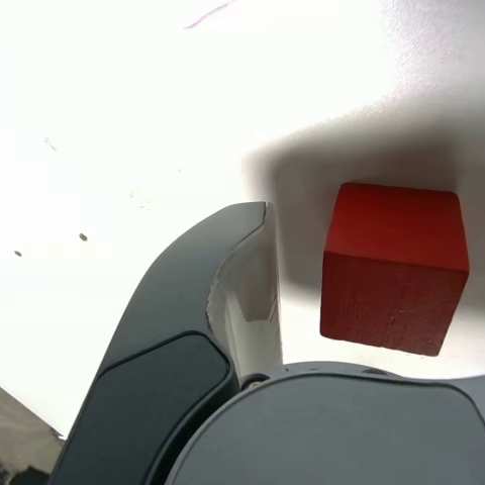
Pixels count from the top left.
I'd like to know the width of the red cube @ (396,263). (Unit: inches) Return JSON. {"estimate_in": 1.5}
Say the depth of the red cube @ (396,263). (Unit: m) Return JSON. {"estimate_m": 0.109}
